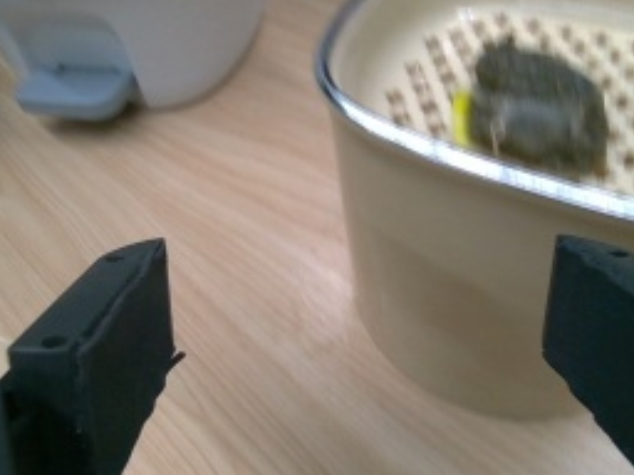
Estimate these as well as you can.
Which one is closer up, point (501, 275) or point (219, 179)? Use a full sentence.
Answer: Of point (501, 275) and point (219, 179), the one in front from the camera's view is point (501, 275).
Estimate the camera's range to point (263, 92). I need it in centimetres. Use a full sentence.
Answer: Point (263, 92) appears at a camera distance of 36.2 centimetres.
Tell me how far it is between point (226, 50) and point (263, 92). I need it in centimetres. Use a full sentence.
Answer: Measured in 3D, the distance from point (226, 50) to point (263, 92) is 3.6 centimetres.
How much distance lies between point (575, 228) and point (565, 439), point to point, in centimetres? Use a full sentence.
Answer: Point (565, 439) lies at a distance from point (575, 228) of about 12.3 centimetres.
Pick the farther one: point (226, 50) or point (565, 439). Use a full sentence.
Answer: Between point (226, 50) and point (565, 439), the greater distance from the camera belongs to point (226, 50).
How far is point (575, 228) from me, looking through this camera, in centimetres? Use a full sentence.
Answer: From the viewpoint of this photo, point (575, 228) is 13.0 centimetres away.
